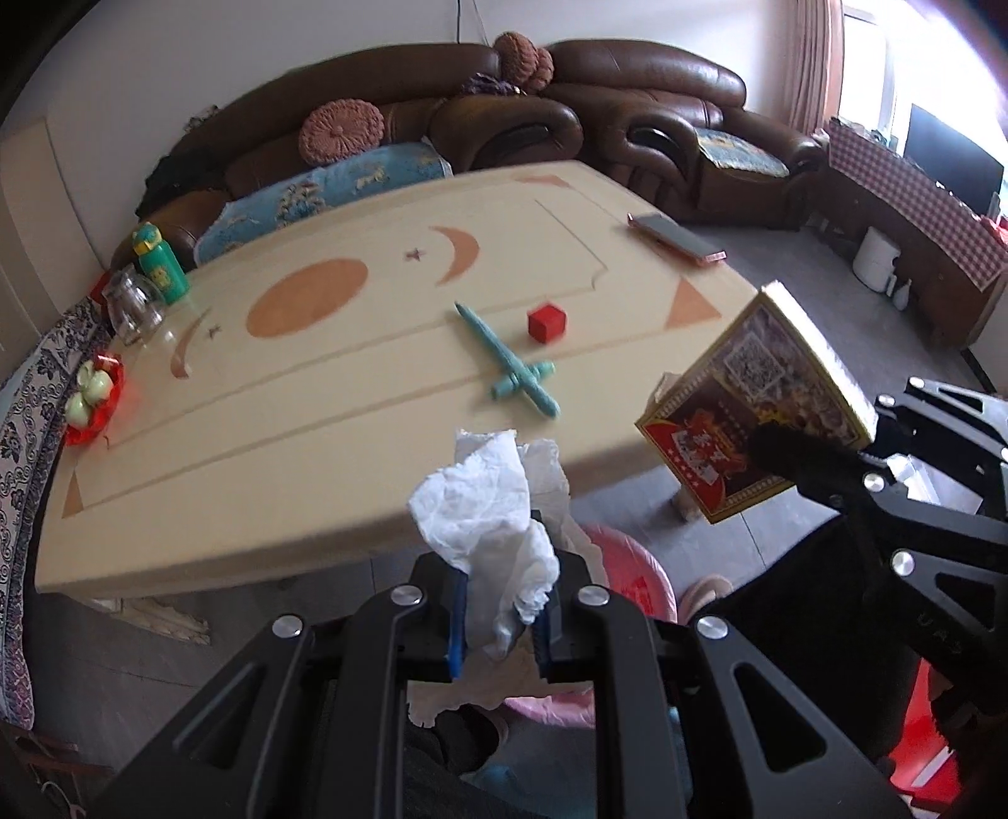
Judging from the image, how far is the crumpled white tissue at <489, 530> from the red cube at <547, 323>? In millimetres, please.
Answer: 323 mm
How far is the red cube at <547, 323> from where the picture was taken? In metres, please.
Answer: 0.38 m
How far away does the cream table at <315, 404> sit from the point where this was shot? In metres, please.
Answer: 0.38 m
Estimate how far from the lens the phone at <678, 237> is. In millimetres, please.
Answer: 510 mm
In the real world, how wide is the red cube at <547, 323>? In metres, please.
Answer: 0.04 m
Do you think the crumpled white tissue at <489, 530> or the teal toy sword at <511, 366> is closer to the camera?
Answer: the crumpled white tissue
